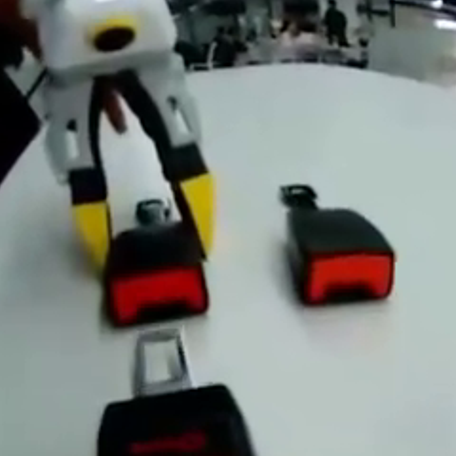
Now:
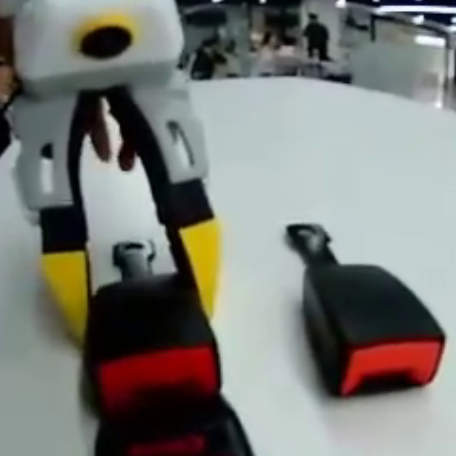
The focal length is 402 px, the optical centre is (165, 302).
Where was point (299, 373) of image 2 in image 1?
[279, 293]
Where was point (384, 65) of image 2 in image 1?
[403, 50]
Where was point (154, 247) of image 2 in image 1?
[169, 203]
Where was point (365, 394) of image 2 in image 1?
[331, 303]
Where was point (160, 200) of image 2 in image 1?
[164, 161]
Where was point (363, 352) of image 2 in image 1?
[324, 263]
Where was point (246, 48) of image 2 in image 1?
[266, 36]
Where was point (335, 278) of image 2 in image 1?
[311, 218]
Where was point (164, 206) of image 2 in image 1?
[168, 165]
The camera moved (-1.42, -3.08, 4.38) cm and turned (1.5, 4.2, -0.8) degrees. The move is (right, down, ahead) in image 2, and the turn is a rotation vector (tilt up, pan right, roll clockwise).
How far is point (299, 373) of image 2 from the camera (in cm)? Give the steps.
Same point in image 1: (279, 293)
Lens distortion: too large to triangulate
Estimated depth ≈ 16.8 cm
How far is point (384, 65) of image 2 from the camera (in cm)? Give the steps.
Same point in image 1: (403, 50)
Lens distortion: too large to triangulate
Estimated depth ≈ 135.9 cm
